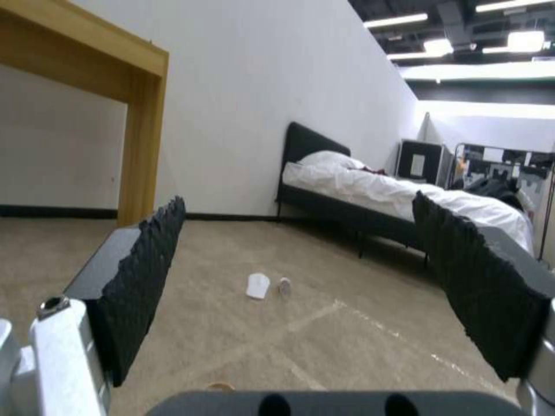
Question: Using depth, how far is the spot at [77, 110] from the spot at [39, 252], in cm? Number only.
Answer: 74.0

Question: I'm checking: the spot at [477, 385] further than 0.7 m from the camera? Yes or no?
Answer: Yes.

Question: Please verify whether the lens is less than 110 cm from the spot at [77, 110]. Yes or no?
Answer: No.

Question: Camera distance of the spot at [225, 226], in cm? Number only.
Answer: 235.2

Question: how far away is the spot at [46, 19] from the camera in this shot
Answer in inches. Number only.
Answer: 45.2

